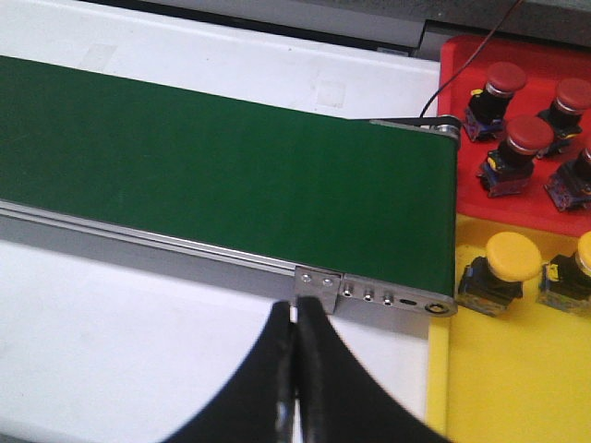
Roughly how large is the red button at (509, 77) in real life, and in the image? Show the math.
Actual size ≈ 3.4 cm
Edge pixels: (488, 77), (526, 77)
Size in the image = 526 − 488 = 38 px
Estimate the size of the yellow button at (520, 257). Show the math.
Actual size ≈ 3.6 cm
Edge pixels: (487, 257), (540, 257)
Size in the image = 540 − 487 = 53 px
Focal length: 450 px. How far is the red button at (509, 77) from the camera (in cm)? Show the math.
Distance = focal length × actual size ÷ size in the image = 450 × 3.4 ÷ 38 = 40.3 cm
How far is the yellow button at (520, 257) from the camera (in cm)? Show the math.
Distance = focal length × actual size ÷ size in the image = 450 × 3.6 ÷ 53 = 30.6 cm
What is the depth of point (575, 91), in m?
0.413
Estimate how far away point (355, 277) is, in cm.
31.4
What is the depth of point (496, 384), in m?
0.343
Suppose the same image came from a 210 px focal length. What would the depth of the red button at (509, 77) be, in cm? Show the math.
Distance = focal length × actual size ÷ size in the image = 210 × 3.4 ÷ 38 = 18.8 cm
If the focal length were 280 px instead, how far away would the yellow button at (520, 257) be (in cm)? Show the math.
Distance = focal length × actual size ÷ size in the image = 280 × 3.6 ÷ 53 = 19.0 cm
